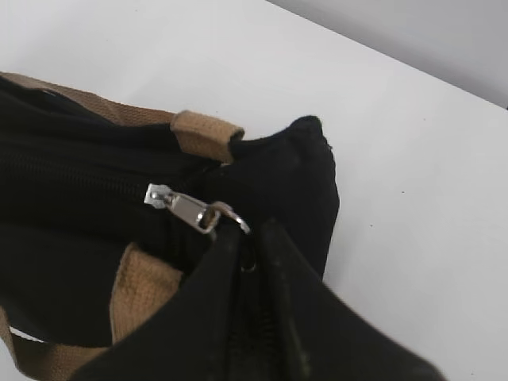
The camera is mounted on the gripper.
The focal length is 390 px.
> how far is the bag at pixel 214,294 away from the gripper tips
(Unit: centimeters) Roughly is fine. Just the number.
4
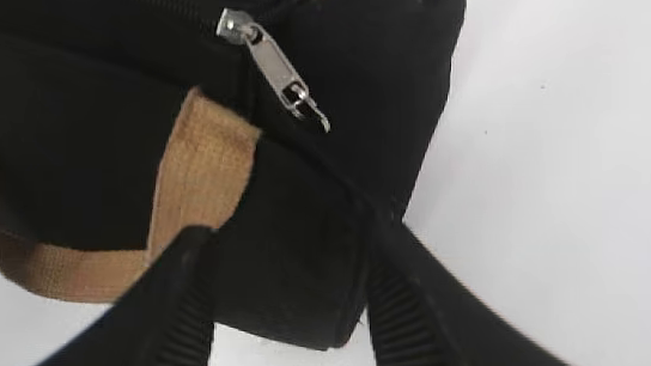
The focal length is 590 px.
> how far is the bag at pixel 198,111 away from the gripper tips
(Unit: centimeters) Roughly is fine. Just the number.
5
